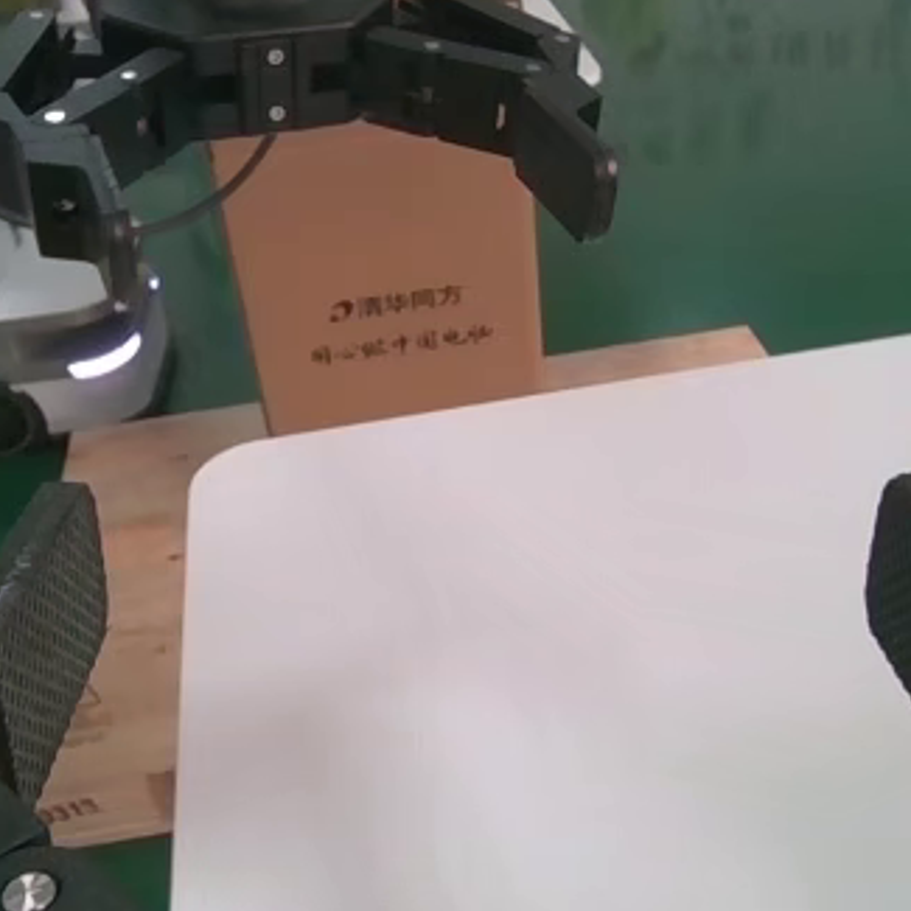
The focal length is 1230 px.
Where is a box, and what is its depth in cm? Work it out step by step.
Location: (382, 222)
Edges: (242, 291), (533, 243)
Apparent size = sqrt((533 - 242)^2 + (291 - 243)^2) = 295 px
Actual size ≈ 35.3 cm
Depth = focal length * actual size / apparent size = 1230 * 35.3 / 295 = 147.2 cm
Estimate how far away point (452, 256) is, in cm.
146.9
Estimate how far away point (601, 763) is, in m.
0.564
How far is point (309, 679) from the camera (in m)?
0.618
